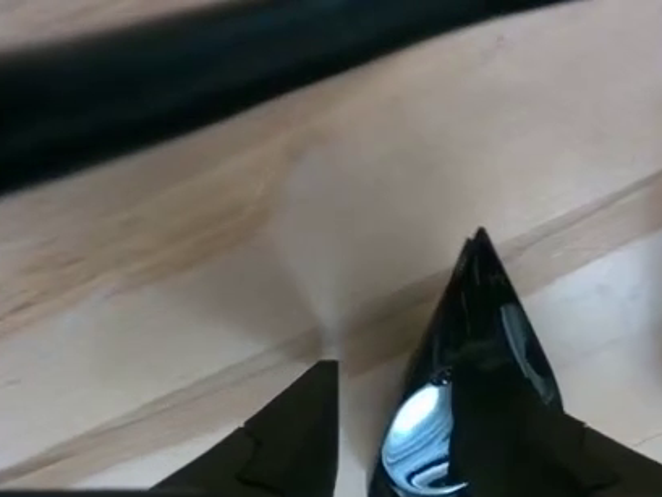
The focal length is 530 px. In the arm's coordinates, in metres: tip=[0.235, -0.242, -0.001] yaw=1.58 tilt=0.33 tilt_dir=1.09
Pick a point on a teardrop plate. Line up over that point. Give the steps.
Teardrop plate: at (421, 437)
Going straight down, the gripper lands at: (400, 388)
Error right in the image: about 0.004 m
Error up in the image: about -0.011 m
Image right, in the arm's axes = (cos(yaw), sin(yaw)) = (cos(1.58), sin(1.58)) = (-0.009, 1.000)
Image up, in the arm's axes = (-sin(yaw), cos(yaw)) = (-1.000, -0.009)
Move = error right * image right + error up * image up = 0.004 * (-0.009, 1.000) + (-0.011) * (-1.000, -0.009) = (0.011, 0.004) m
Target = tip + move = (0.235, -0.242) + (0.011, 0.004) = (0.246, -0.238) m
Distance to move = sqrt(0.011^2 + 0.004^2) = 0.012 m
Lined up before moving (within 0.02 m)? 0.012 < 0.02, so yes
